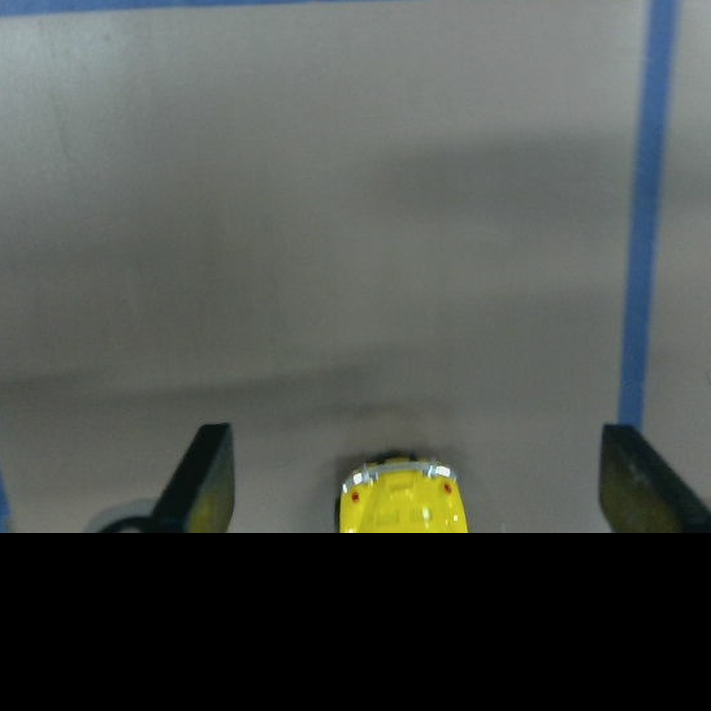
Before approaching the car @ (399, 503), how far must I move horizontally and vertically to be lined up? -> left by 0.1 cm / down by 4.1 cm
